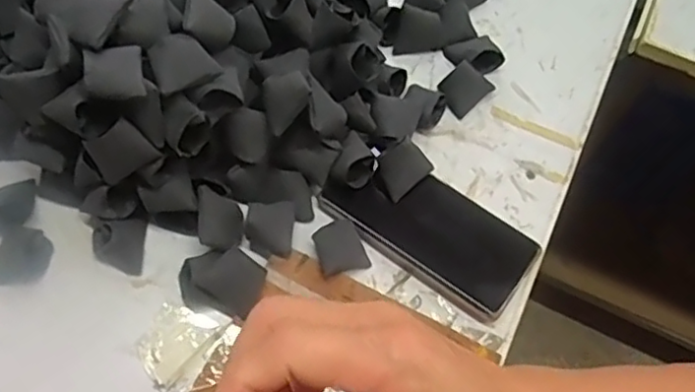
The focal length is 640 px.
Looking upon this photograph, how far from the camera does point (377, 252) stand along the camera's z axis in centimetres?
48.3

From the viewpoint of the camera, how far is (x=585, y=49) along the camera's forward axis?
58.0 cm

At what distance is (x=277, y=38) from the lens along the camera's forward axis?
48.5 centimetres

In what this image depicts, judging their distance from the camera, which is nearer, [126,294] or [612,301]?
[126,294]

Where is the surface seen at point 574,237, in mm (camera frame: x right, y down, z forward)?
(389, 72, 1096)

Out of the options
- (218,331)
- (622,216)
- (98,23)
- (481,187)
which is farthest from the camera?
(622,216)

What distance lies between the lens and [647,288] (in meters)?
1.073

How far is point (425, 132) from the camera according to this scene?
536 mm

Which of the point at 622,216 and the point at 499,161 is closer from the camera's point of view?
the point at 499,161

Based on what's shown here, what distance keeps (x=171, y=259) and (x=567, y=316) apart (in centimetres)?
96.4

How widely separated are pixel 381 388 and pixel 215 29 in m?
0.314

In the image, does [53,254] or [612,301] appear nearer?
[53,254]

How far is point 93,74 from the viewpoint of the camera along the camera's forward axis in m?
0.396

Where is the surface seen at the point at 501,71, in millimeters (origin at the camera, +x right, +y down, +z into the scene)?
(136, -110, 567)

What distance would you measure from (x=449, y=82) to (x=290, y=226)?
0.186 meters

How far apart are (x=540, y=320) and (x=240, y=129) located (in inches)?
37.62

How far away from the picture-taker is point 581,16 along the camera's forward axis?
598mm

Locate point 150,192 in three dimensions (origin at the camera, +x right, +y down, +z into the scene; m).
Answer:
(-0.139, -0.002, 0.451)

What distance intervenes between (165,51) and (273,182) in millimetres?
122

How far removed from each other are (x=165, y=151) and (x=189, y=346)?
13.6 cm

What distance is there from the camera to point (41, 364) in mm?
432

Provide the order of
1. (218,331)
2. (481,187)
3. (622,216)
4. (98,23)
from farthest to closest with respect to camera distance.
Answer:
1. (622,216)
2. (481,187)
3. (218,331)
4. (98,23)

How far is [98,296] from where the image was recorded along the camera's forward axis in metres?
0.456
